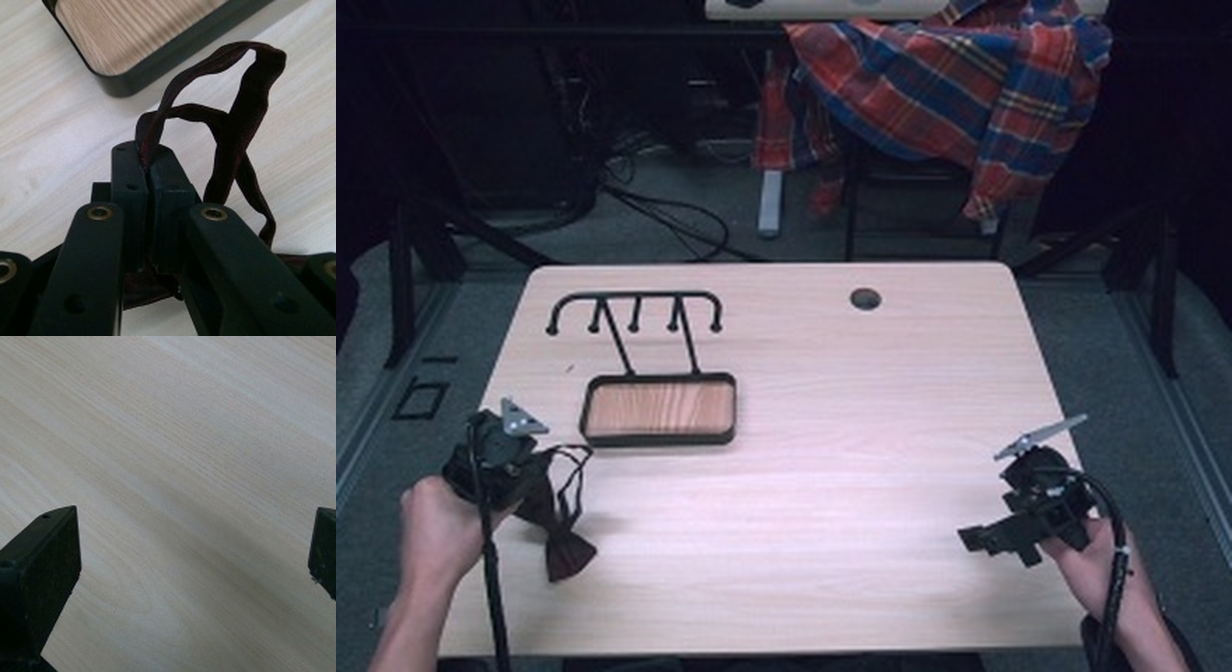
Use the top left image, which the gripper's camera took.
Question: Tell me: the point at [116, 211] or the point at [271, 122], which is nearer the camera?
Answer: The point at [116, 211]

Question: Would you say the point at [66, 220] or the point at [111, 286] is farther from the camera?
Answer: The point at [66, 220]

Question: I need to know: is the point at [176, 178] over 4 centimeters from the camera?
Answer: Yes

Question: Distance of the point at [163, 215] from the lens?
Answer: 9 centimeters

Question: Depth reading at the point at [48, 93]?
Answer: 21 centimeters

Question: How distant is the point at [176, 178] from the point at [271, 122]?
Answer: 12 centimeters

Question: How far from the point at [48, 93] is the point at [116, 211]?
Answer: 16 centimeters

